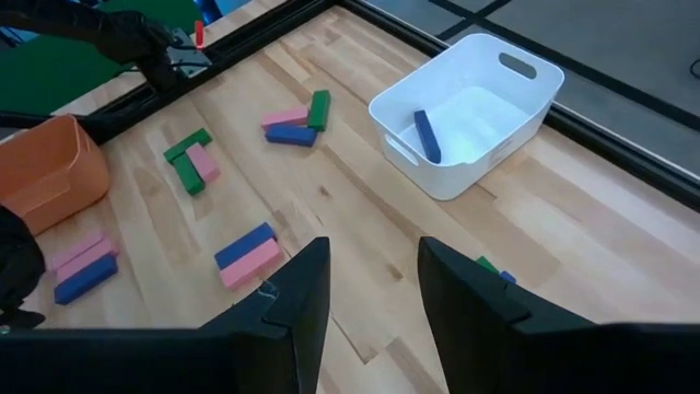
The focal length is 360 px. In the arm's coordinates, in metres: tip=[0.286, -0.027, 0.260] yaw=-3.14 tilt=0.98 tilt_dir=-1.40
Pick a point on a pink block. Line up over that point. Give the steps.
Pink block: pixel (238, 273)
Going straight down, the gripper lands at: (427, 375)
Error right in the picture ≈ -0.202 m
Error up in the picture ≈ 0.109 m
Picture right, in the arm's axes = (cos(yaw), sin(yaw)) = (cos(-3.14), sin(-3.14)) = (-1.000, -0.002)
Picture up, in the arm's axes = (-sin(yaw), cos(yaw)) = (0.002, -1.000)
Move = error right × picture right + error up × picture up = -0.202 × (-1.000, -0.002) + 0.109 × (0.002, -1.000) = (0.202, -0.109) m
New position = tip + move = (0.286, -0.027) + (0.202, -0.109) = (0.488, -0.136) m
Length of the move = √(0.202² + (-0.109)²) = 0.230 m
Lined up already (within 0.02 m)? 0.230 ≥ 0.02, so no
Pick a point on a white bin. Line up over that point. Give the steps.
White bin: pixel (485, 103)
Going straight down, the gripper lands at: (427, 375)
Error right in the picture ≈ 0.119 m
Error up in the picture ≈ 0.335 m
Picture right, in the arm's axes = (cos(yaw), sin(yaw)) = (cos(-3.14), sin(-3.14)) = (-1.000, -0.002)
Picture up, in the arm's axes = (-sin(yaw), cos(yaw)) = (0.002, -1.000)
Move = error right × picture right + error up × picture up = 0.119 × (-1.000, -0.002) + 0.335 × (0.002, -1.000) = (-0.118, -0.335) m
New position = tip + move = (0.286, -0.027) + (-0.118, -0.335) = (0.168, -0.362) m
Length of the move = √((-0.118)² + (-0.335)²) = 0.355 m
Lined up already (within 0.02 m)? 0.355 ≥ 0.02, so no
